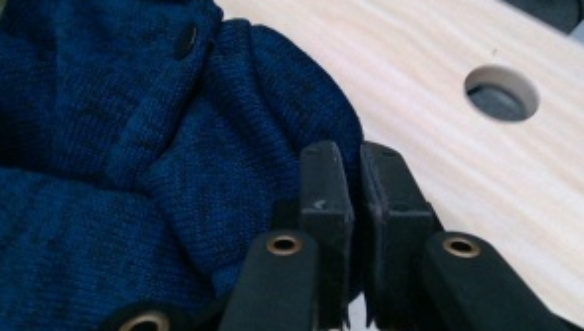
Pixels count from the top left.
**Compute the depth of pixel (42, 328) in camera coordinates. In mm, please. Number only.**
94

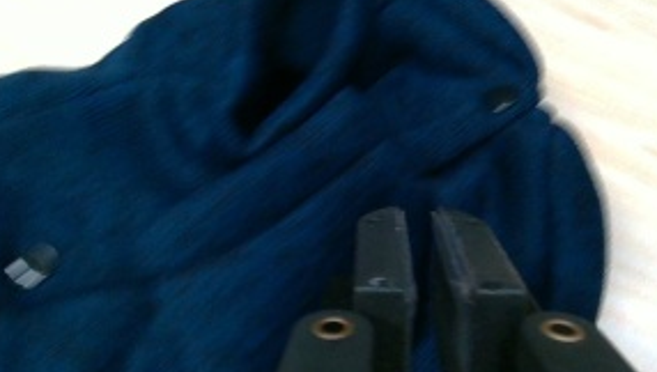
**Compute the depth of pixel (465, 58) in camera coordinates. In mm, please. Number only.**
197

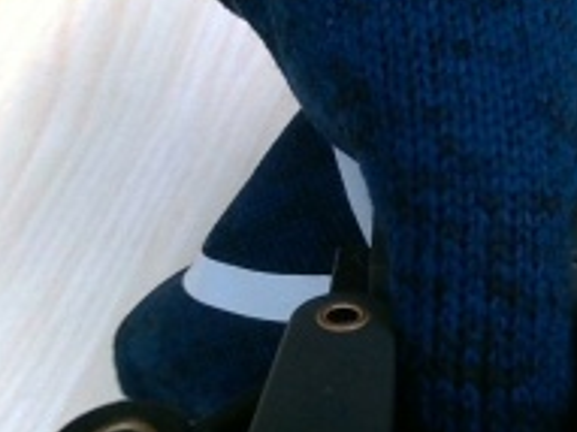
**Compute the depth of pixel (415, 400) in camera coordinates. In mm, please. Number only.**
74

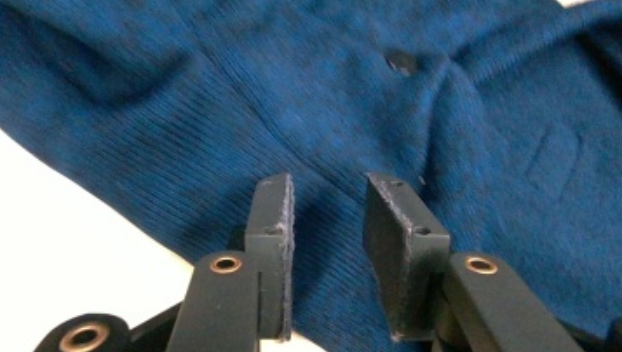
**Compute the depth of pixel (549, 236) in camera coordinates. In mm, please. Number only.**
149

